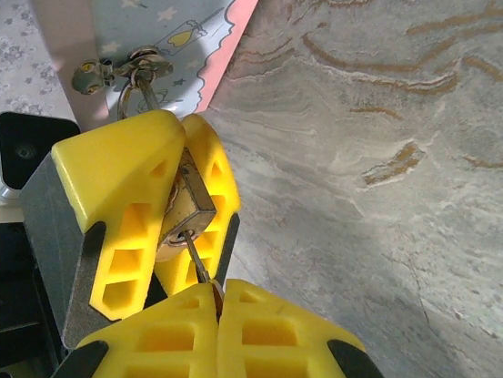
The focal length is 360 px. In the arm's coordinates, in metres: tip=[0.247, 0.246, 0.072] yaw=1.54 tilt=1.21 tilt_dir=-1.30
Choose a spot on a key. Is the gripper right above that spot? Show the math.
Key: pixel (196, 263)
Where the gripper would land: (385, 234)
Offset right in the picture ~ -0.016 m
Offset up in the picture ~ -0.003 m
Picture right, in the arm's axes = (cos(yaw), sin(yaw)) = (cos(1.54), sin(1.54)) = (0.031, 1.000)
Picture up, in the arm's axes = (-sin(yaw), cos(yaw)) = (-1.000, 0.031)
Move = offset right * picture right + offset up * picture up = -0.016 * (0.031, 1.000) + (-0.003) * (-1.000, 0.031) = (0.003, -0.016) m
Goal = tip + move = (0.247, 0.246) + (0.003, -0.016) = (0.250, 0.230) m
Distance to move = sqrt(0.003**2 + (-0.016)**2) = 0.016 m
Lined up (within 0.02 m)? 0.016 < 0.02, so yes
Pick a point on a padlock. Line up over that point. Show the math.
Padlock: pixel (186, 202)
Where the gripper would land: (385, 234)
Offset right in the picture ~ -0.028 m
Offset up in the picture ~ 0.010 m
Picture right, in the arm's axes = (cos(yaw), sin(yaw)) = (cos(1.54), sin(1.54)) = (0.031, 1.000)
Picture up, in the arm's axes = (-sin(yaw), cos(yaw)) = (-1.000, 0.031)
Move = offset right * picture right + offset up * picture up = -0.028 * (0.031, 1.000) + 0.010 * (-1.000, 0.031) = (-0.011, -0.028) m
Goal = tip + move = (0.247, 0.246) + (-0.011, -0.028) = (0.236, 0.218) m
Distance to move = sqrt((-0.011)**2 + (-0.028)**2) = 0.030 m
Lined up before moving (within 0.02 m)? 0.030 >= 0.02, so no
